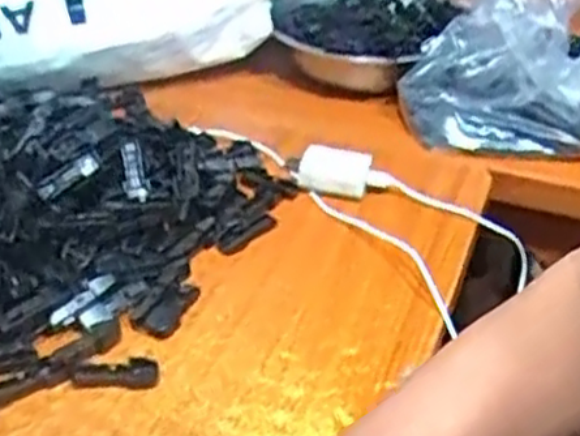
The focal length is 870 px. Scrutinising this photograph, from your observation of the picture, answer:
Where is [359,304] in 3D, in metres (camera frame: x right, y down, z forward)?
(0.048, 0.060, 0.598)

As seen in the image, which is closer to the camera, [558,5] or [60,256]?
[60,256]

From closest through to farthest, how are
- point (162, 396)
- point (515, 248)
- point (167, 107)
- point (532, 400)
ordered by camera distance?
point (532, 400) → point (162, 396) → point (515, 248) → point (167, 107)

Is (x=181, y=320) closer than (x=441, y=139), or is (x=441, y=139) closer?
(x=181, y=320)

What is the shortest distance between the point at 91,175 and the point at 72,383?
166mm

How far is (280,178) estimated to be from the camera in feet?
2.352

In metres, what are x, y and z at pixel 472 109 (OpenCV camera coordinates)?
(0.163, -0.097, 0.770)

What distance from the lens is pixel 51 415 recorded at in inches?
20.33

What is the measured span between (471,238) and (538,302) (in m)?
0.284

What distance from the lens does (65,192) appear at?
62.1 centimetres

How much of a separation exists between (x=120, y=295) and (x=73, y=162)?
0.374 ft

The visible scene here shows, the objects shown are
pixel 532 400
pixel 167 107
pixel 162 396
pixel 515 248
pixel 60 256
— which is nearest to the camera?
pixel 532 400

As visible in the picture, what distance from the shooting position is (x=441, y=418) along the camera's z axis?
1.214ft

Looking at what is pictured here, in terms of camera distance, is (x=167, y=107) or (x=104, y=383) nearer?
(x=104, y=383)

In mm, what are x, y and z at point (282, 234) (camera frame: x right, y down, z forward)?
(-6, 12, 665)

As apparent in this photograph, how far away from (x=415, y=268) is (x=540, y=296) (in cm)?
23.1

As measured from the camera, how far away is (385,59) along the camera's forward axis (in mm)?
804

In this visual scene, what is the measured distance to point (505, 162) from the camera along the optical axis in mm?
749

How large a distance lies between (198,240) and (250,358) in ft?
0.392

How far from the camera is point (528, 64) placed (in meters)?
0.733

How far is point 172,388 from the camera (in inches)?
20.93

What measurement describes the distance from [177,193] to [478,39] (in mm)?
318

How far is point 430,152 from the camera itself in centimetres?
76.2
